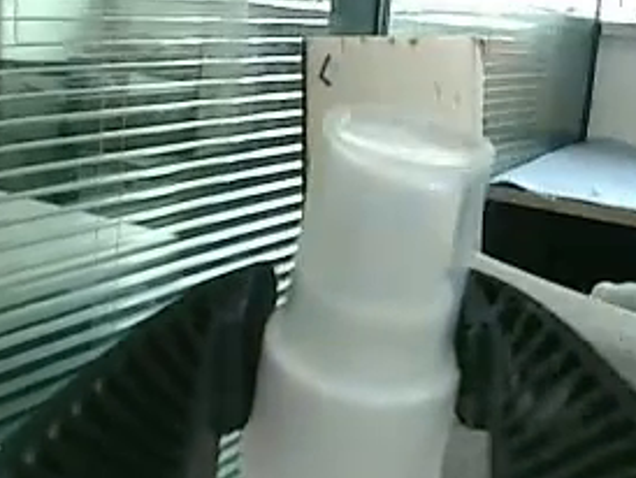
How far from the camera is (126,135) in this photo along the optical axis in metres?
1.026

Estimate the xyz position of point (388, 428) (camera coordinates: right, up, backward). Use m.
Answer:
(0.009, -0.023, -0.128)

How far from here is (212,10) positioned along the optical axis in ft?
3.542

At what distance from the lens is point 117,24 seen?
984 mm

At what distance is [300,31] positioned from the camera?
47.33 inches

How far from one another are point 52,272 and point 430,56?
1.938 feet

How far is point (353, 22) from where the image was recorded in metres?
1.289

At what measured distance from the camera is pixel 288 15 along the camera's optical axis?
1.179 m

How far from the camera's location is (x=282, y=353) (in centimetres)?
13.0

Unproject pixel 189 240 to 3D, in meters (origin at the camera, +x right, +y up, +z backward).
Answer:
(-0.137, -0.001, -1.129)

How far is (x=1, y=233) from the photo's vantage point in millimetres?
930

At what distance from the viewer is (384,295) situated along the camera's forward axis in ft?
0.405

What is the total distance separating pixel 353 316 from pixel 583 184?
151.7 cm

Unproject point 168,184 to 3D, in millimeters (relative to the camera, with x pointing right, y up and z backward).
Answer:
(-153, 57, -1085)
